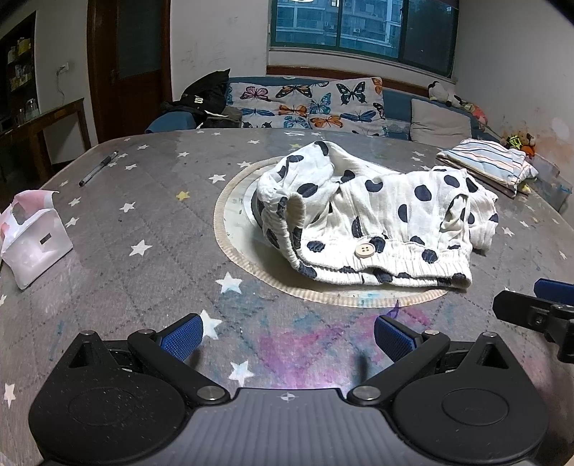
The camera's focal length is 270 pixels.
The surface at <461, 53> is at a depth of 191 cm.
Relative to the camera, the surface at <472, 313> sits at a depth of 19 cm.
In this image, the depth of the surface at <132, 162> is roughly 42 cm.
